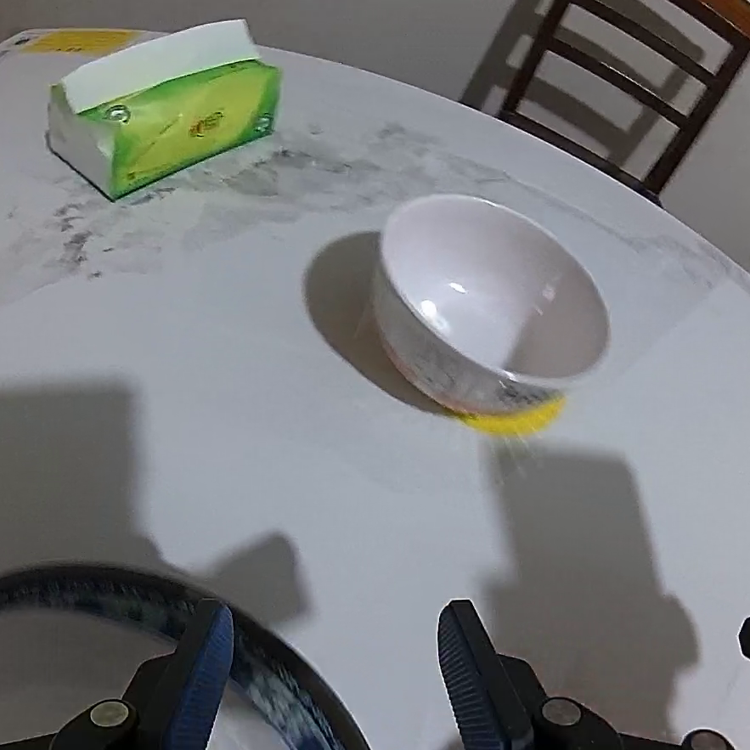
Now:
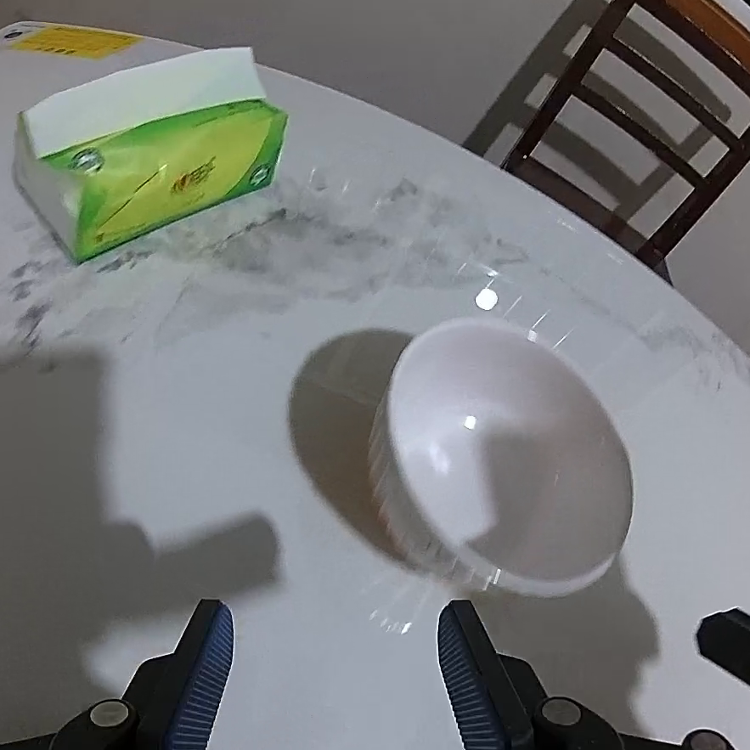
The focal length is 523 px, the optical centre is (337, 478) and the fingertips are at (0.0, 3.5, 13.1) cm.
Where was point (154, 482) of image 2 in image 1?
[190, 348]
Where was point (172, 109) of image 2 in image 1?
[183, 71]
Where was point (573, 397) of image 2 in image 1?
[552, 257]
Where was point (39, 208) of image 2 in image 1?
[74, 164]
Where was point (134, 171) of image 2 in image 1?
[157, 119]
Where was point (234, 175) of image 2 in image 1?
[240, 122]
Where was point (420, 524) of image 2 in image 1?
[429, 346]
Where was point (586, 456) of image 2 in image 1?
[569, 303]
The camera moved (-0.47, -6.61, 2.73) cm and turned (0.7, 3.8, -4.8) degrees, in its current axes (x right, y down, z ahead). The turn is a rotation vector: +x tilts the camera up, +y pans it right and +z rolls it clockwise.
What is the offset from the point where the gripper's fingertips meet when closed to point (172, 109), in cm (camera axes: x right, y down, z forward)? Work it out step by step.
In image 1: (183, 71)
Lens distortion: too large to triangulate
Estimated depth ≈ 20.6 cm
Right of the camera ≈ -8.3 cm
Down from the camera ≈ -18.6 cm
Offset = (right, down, depth) − fingertips = (-8.3, -18.6, 20.6) − (0.0, 3.5, 13.1) = (-8.3, -22.1, 7.5) cm
Is that point where the fingertips would close? no
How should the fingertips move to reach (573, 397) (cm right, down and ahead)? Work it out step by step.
In image 1: (552, 257)
Lens distortion: too large to triangulate
Estimated depth ≈ 21.7 cm
Right of the camera ≈ 10.7 cm
Down from the camera ≈ -3.6 cm
Offset = (right, down, depth) − fingertips = (10.7, -3.6, 21.7) − (0.0, 3.5, 13.1) = (10.7, -7.1, 8.6) cm
Is that point where the fingertips would close? no
